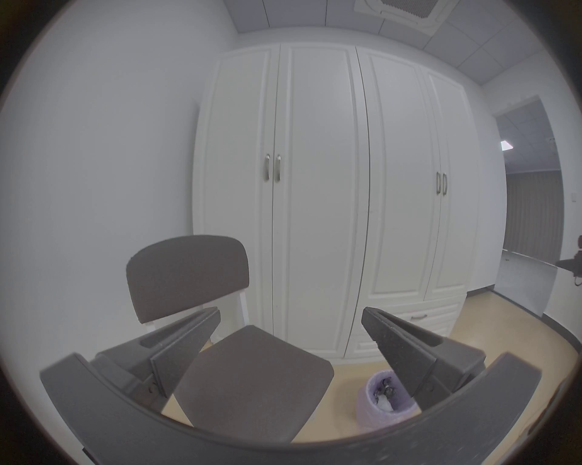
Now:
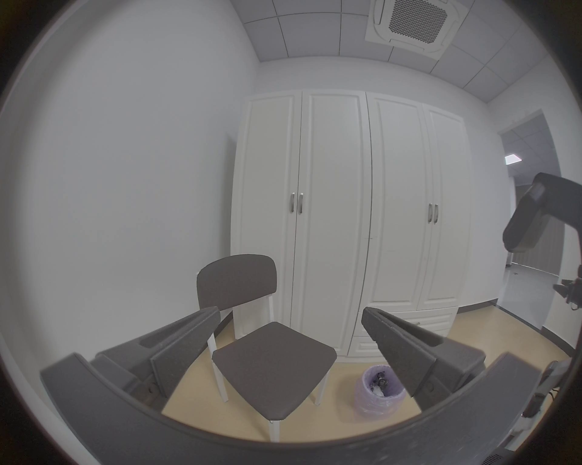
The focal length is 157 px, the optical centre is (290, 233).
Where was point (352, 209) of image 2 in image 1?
[345, 175]
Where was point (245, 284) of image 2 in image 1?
[199, 278]
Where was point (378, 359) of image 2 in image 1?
[378, 358]
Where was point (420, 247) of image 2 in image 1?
[428, 224]
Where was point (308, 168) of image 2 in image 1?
[287, 125]
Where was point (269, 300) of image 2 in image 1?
[241, 298]
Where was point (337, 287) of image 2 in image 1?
[329, 276]
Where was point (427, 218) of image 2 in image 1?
[435, 189]
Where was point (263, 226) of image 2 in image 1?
[231, 201]
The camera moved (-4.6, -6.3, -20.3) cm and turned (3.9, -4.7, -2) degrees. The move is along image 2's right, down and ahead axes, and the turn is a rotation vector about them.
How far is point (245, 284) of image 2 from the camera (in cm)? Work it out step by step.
In image 1: (199, 278)
Lens distortion: too large to triangulate
Depth ≈ 61.8 cm
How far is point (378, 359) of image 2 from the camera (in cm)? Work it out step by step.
In image 1: (378, 358)
Lens distortion: too large to triangulate
Depth ≈ 82.9 cm
